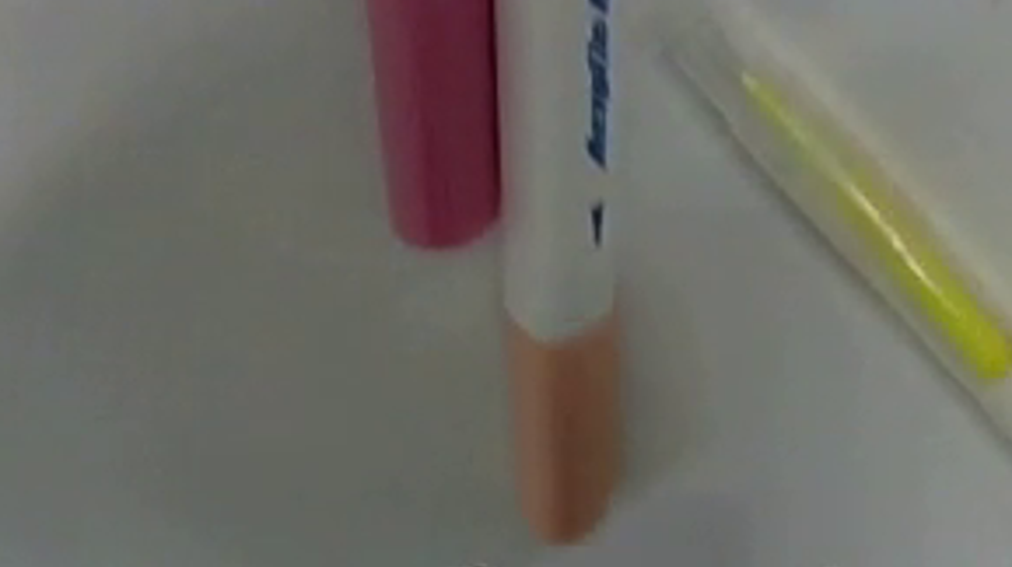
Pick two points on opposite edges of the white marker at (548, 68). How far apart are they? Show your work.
Real span ≈ 1.2 cm
Edge pixels: (498, 68), (614, 68)
Span in the image = 614 − 498 = 116 px
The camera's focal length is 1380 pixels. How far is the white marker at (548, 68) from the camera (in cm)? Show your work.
Distance from the camera = focal length × real span / span in the image = 1380 × 1.2 / 116 = 14.3 cm
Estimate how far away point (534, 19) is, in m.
0.14
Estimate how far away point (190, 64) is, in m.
0.15
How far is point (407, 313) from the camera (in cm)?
16.7
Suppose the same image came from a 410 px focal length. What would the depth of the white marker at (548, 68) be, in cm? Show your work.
Distance from the camera = focal length × real span / span in the image = 410 × 1.2 / 116 = 4.2 cm
